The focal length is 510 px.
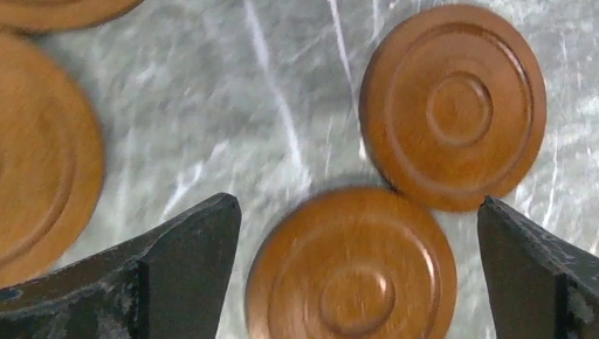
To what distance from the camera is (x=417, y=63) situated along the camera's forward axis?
0.812 feet

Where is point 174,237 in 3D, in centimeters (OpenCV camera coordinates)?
(-2.5, 1.4, 10.9)

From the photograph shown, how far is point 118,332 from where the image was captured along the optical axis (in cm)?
8.5

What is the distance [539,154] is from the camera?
28.1 centimetres

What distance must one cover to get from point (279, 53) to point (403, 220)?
102mm

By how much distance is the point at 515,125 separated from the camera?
26.5 centimetres

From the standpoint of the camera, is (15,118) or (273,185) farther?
(273,185)

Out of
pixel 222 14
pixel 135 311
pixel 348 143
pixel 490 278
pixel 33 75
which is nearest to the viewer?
pixel 135 311

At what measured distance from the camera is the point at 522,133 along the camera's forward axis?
26.5 centimetres

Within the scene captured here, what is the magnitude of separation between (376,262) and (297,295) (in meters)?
0.042

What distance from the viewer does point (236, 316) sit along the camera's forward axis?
248 mm

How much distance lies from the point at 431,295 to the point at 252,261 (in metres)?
0.095

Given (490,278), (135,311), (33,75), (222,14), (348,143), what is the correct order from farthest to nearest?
(348,143)
(222,14)
(33,75)
(490,278)
(135,311)

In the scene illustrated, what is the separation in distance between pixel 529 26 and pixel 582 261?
8.77 inches

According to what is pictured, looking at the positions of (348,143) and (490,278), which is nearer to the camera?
(490,278)

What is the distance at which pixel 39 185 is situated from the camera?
214 millimetres

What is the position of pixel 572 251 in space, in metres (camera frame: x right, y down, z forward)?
(0.054, 0.016, 0.094)

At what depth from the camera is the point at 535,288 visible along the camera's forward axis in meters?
0.094

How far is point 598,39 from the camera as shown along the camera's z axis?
28.4cm

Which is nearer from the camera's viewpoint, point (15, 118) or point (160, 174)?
point (15, 118)

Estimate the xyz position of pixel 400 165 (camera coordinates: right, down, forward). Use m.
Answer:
(0.051, -0.002, 0.249)

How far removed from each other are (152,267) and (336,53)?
174 mm

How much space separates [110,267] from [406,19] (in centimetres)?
19.6
